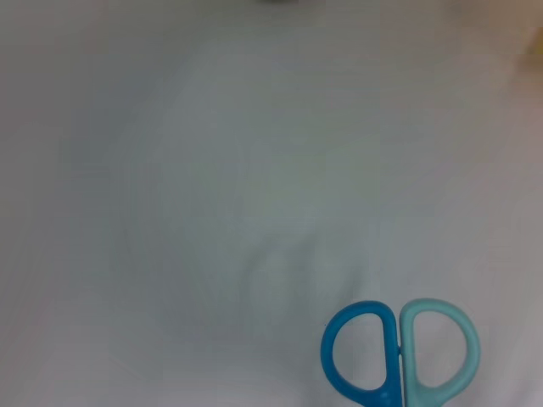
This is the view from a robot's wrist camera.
<question>From this vantage point, how far off is the surface at <259, 163>?
A) 257 mm B) 170 mm C) 389 mm</question>
<answer>A) 257 mm</answer>
<question>How far from the camera would you say the surface at <465, 108> is?
A) 567 mm B) 259 mm</question>
<answer>B) 259 mm</answer>
<question>Guess how far the surface at <317, 59> is from the lens.
A) 525 mm B) 265 mm</question>
<answer>B) 265 mm</answer>
<question>Give me the depth of the surface at <142, 99>.
A) 97 mm B) 264 mm C) 160 mm</question>
<answer>B) 264 mm</answer>
<question>please estimate depth for the surface at <69, 254>
A) 536 mm B) 252 mm</question>
<answer>B) 252 mm</answer>
<question>I need to know: is the surface at <52, 388> over 200 mm from the camera?
A) No B) Yes</question>
<answer>B) Yes</answer>
